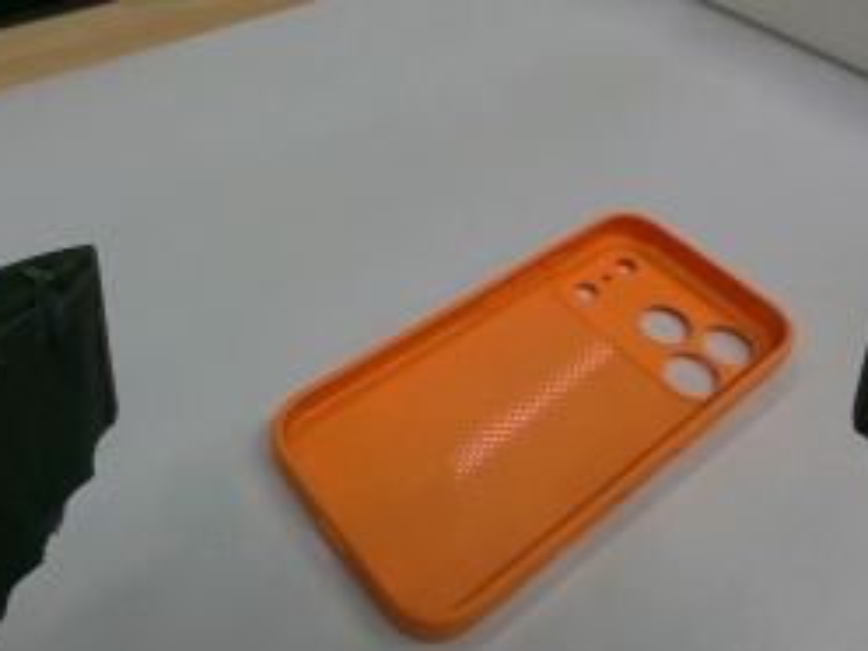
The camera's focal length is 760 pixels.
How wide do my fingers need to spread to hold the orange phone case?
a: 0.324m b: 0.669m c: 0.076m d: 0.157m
c
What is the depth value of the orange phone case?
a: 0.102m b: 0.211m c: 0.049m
b
